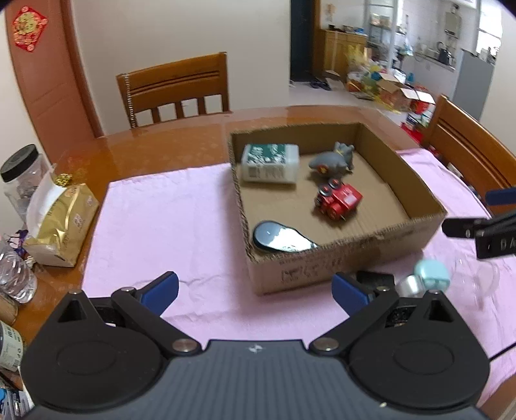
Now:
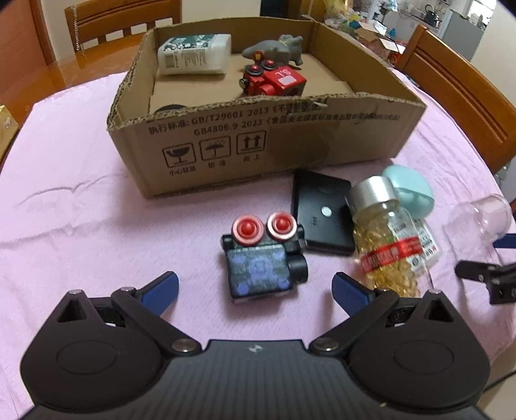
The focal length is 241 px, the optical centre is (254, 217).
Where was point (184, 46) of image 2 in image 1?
[265, 160]
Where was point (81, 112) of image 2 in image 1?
[171, 207]
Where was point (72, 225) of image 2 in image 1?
[197, 313]
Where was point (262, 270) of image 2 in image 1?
hidden
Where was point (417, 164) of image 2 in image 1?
[440, 248]
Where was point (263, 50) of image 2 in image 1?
[327, 165]
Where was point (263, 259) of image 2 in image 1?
hidden
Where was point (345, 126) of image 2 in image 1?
[392, 243]
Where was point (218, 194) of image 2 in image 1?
[309, 292]
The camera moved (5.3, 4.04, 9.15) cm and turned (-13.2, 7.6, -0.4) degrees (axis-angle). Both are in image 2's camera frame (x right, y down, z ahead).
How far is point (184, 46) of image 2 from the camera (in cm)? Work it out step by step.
Same point in image 1: (265, 160)
Lens distortion: too large to triangulate
Depth ≈ 21.5 cm
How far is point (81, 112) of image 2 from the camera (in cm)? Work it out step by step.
Same point in image 1: (171, 207)
Lens distortion: too large to triangulate
Depth ≈ 22.9 cm
